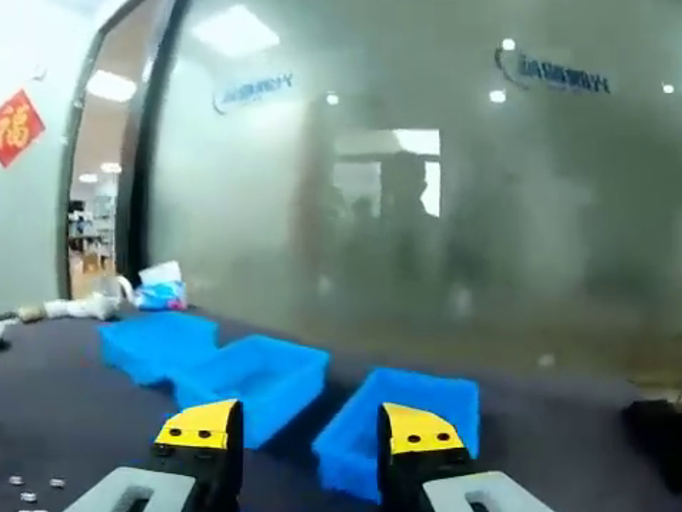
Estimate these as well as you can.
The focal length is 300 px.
1. What depth would a depth sensor at the camera report for the spot at pixel 415,13? Report lengths in meters. Tell me briefly.
Estimated at 0.449 meters.
2. How long would a straight line from the spot at pixel 222,316 to the spot at pixel 333,130 be? Report lengths in meters. Tell me briefly.
Somewhere around 0.470 meters.
3. Tell me how far into the scene the spot at pixel 333,248 sits, measured from the camera. Report lengths in meters. Tell me briefly.
About 0.554 meters from the camera.
